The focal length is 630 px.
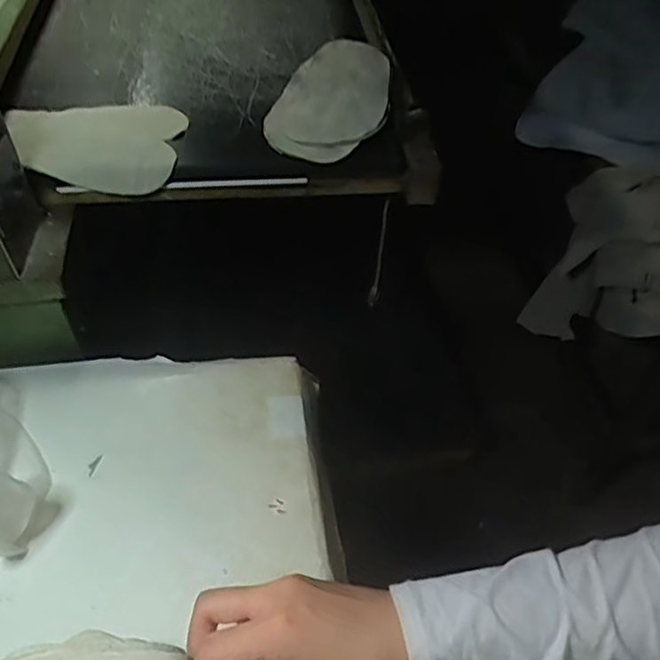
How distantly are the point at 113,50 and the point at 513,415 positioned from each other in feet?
4.041

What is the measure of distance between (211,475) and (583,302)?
97.2 centimetres

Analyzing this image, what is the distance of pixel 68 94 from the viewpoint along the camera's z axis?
30.93 inches

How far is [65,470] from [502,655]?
1.305 feet

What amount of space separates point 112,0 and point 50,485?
820mm

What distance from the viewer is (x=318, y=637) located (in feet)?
1.079

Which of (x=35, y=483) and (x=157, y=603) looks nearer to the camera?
(x=157, y=603)

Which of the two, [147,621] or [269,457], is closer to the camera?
[147,621]

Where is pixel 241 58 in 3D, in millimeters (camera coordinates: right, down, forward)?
(-124, -381, 883)

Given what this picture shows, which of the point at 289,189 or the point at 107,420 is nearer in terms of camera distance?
the point at 107,420

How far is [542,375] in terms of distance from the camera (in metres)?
1.520

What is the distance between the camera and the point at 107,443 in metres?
0.577

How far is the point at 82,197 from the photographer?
688 mm

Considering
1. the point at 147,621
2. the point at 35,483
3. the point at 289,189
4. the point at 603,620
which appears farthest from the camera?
the point at 289,189

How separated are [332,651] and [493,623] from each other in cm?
8.9

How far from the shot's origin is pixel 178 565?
500 millimetres

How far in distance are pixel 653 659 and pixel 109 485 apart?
1.398 feet

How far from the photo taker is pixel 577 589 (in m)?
0.351

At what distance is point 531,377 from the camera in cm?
153.7

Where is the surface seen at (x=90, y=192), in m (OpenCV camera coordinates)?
(-0.260, -0.149, 0.679)

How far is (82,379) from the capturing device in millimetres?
639

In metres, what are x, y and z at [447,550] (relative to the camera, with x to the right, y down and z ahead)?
(0.336, 0.629, 1.793)

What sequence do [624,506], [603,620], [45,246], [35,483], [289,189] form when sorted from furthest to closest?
[624,506], [289,189], [45,246], [35,483], [603,620]
